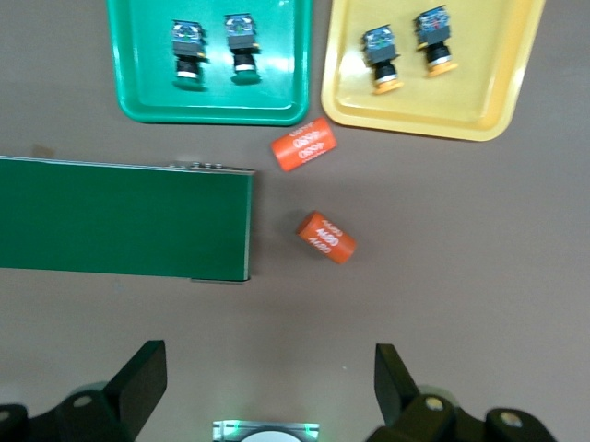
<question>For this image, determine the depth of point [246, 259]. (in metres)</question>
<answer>0.496</answer>
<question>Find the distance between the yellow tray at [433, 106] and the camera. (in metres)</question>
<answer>0.504</answer>
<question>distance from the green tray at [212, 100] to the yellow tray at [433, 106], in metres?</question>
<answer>0.312</answer>
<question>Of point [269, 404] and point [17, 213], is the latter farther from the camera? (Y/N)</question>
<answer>N.</answer>
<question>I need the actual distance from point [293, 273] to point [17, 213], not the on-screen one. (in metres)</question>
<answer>0.386</answer>
